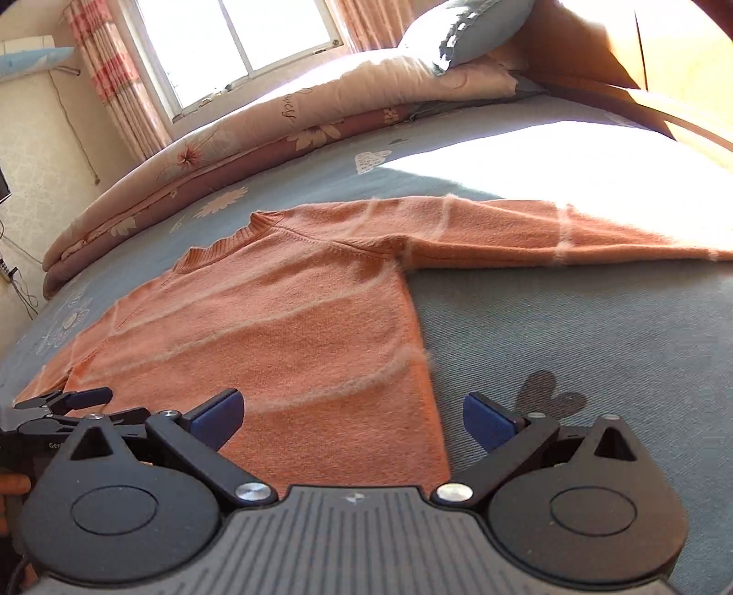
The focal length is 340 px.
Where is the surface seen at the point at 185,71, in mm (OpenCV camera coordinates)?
(-1339, -1924, 1937)

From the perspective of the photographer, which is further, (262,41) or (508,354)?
(262,41)

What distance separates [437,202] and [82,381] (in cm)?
50.3

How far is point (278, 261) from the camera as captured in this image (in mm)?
361

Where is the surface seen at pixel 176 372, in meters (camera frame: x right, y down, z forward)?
(-0.165, 0.054, 0.283)

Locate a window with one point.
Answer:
(237,41)

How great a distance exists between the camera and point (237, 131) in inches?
31.21

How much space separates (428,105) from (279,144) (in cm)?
41.6

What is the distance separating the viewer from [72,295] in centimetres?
77.7

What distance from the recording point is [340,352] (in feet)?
0.754

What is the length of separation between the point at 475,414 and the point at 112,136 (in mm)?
3130

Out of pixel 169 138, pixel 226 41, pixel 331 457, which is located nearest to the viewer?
pixel 331 457

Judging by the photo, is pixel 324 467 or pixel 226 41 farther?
pixel 226 41

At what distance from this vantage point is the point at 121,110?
5.990 feet

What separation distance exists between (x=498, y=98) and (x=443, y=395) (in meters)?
0.844

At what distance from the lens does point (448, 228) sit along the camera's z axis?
300mm

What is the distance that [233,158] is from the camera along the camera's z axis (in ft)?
2.812

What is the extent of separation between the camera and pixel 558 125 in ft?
1.515
